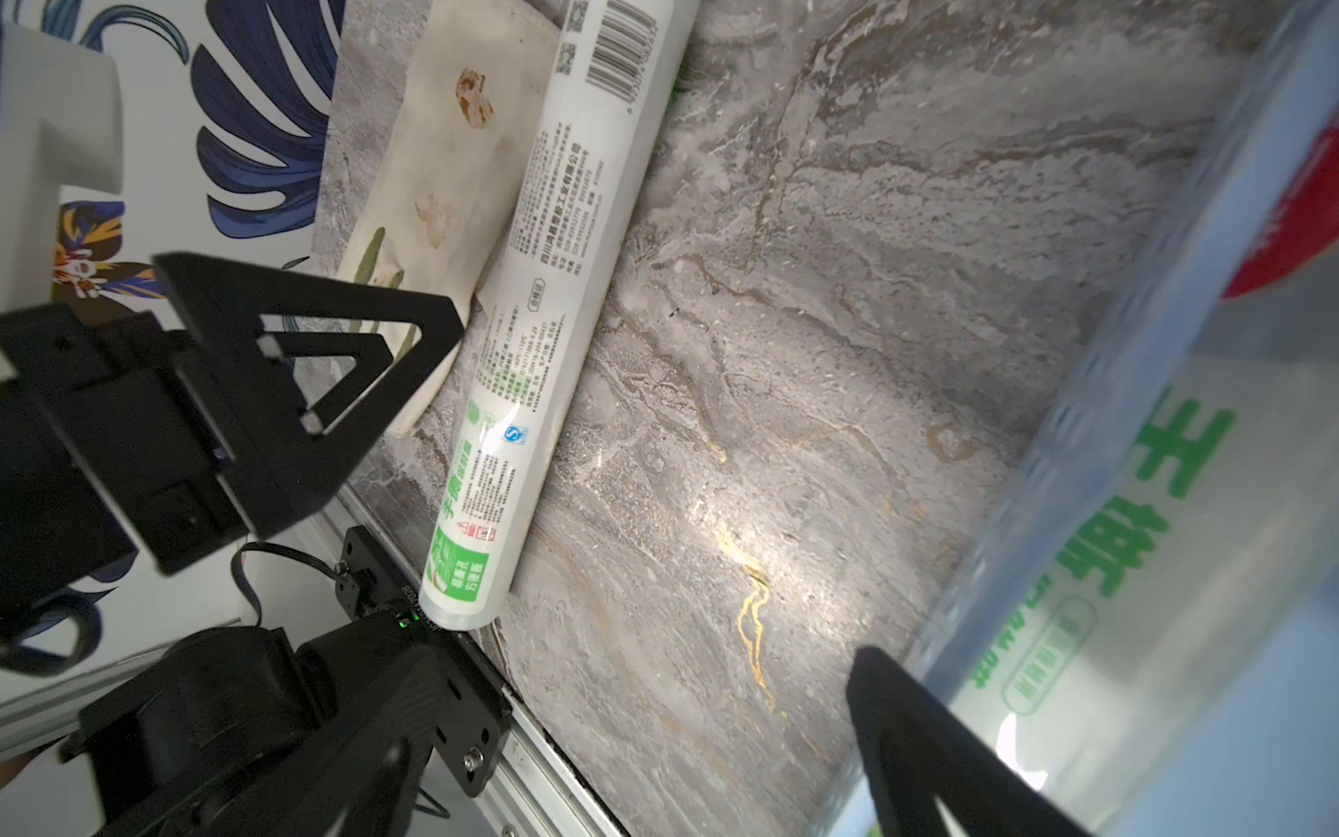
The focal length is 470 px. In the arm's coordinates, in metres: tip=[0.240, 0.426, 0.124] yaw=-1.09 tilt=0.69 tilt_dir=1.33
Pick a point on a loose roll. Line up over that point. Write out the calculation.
Loose roll: at (535, 326)
Where the gripper would land: (798, 543)
Gap right in the picture ≈ -0.108 m
Gap up in the picture ≈ 0.082 m
Picture right, in the arm's axes = (cos(yaw), sin(yaw)) = (cos(-1.09), sin(-1.09)) = (0.462, -0.887)
Picture up, in the arm's axes = (-sin(yaw), cos(yaw)) = (0.887, 0.462)
Move = gap right · picture right + gap up · picture up = -0.108 · (0.462, -0.887) + 0.082 · (0.887, 0.462) = (0.023, 0.134) m
New position = tip + move = (0.240, 0.426) + (0.023, 0.134) = (0.263, 0.560) m
Distance to move = √(0.023² + 0.134²) = 0.136 m
Lined up to begin with (within 0.02 m)? 0.136 ≥ 0.02, so no
